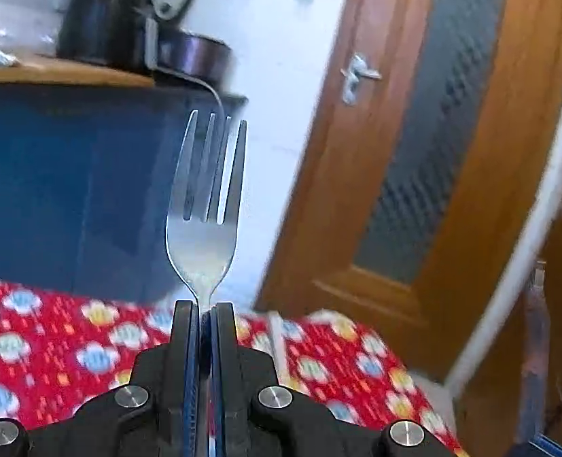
(1) So how far away from us is pixel [18, 120] in this picture, in meters?
Solution: 0.56
(2) Estimate depth: pixel [535, 131]. Use meters.
Solution: 1.26
(3) Farther one, pixel [1, 128] or pixel [548, 101]?
Solution: pixel [548, 101]
(4) Pixel [433, 251] and pixel [46, 230]: which is further from the camera?
Solution: pixel [433, 251]
